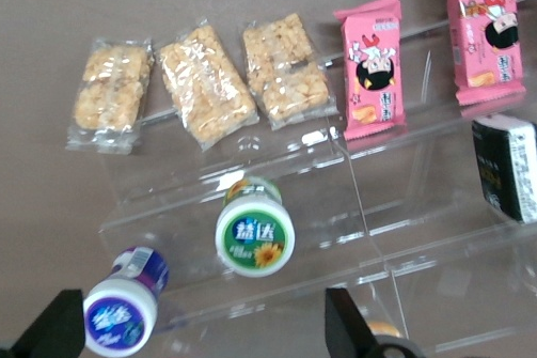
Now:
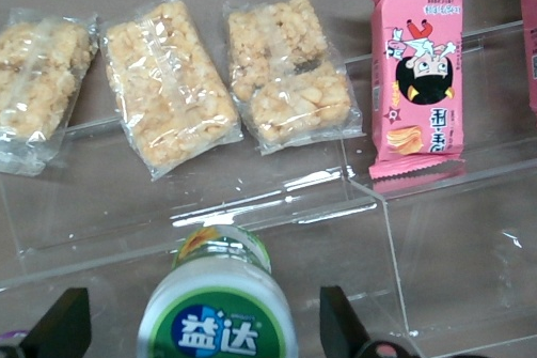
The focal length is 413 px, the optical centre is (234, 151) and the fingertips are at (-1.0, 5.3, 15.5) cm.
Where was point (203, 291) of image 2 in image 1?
[246, 212]
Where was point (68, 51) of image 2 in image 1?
[137, 68]
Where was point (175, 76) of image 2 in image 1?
[211, 81]
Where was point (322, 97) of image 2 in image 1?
[309, 90]
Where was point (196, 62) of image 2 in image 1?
[225, 71]
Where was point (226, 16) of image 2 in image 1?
[241, 32]
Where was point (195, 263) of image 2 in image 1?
[243, 199]
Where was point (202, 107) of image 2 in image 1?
[231, 101]
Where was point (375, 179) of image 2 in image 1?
[347, 140]
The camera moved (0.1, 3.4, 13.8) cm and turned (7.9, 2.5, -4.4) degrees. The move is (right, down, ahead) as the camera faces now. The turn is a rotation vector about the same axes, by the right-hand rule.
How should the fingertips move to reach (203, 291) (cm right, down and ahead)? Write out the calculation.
In image 1: (246, 212)
Lens distortion: small
With the camera's turn undone = (246, 212) rotated by (-7.9, -2.5, 4.4) degrees = (221, 272)
Disparity in y = 272 − 291 = -19 px
Pixels from centre = 272 − 151 = 121 px
Depth = (focal length × move down − pixels from centre × move ahead) ÷ disparity = (413 × 3.4 − 121 × 13.8) ÷ (-19) = (1404.2 − 1669.8) ÷ (-19) = -265.6 ÷ (-19) = 14.0 cm
Right of the camera = (x − centre x) × depth ÷ focal length = (203 − 234) × 14.0 ÷ 413 = -1.1 cm
Down from the camera = (y − centre y) × depth ÷ focal length = (291 − 151) × 14.0 ÷ 413 = 4.7 cm
From the fingertips = (right, down, depth) − fingertips = (-1.1, 4.7, 14.0) − (-1.0, 5.3, 15.5) = (-0.1, -0.6, -1.5) cm
Would closing now pinch that exact spot? yes
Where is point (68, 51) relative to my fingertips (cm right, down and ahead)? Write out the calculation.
In image 1: (137, 68)
Lens distortion: small
With the camera's turn undone = (137, 68) rotated by (-7.9, -2.5, 4.4) degrees = (124, 118)
Disparity in y = 118 − 51 = 67 px
Pixels from centre = 118 − 151 = -33 px
Depth = (focal length × move down − pixels from centre × move ahead) ÷ disparity = (413 × 3.4 − (-33) × 13.8) ÷ 67 = (1404.2 − (-455.4)) ÷ 67 = 1859.6 ÷ 67 = 27.8 cm
Right of the camera = (x − centre x) × depth ÷ focal length = (68 − 234) × 27.8 ÷ 413 = -11.2 cm
Down from the camera = (y − centre y) × depth ÷ focal length = (51 − 151) × 27.8 ÷ 413 = -6.7 cm
From the fingertips = (right, down, depth) − fingertips = (-11.2, -6.7, 27.8) − (-1.0, 5.3, 15.5) = (-10.2, -12.0, 12.3) cm
Would closing now pinch that exact spot? no
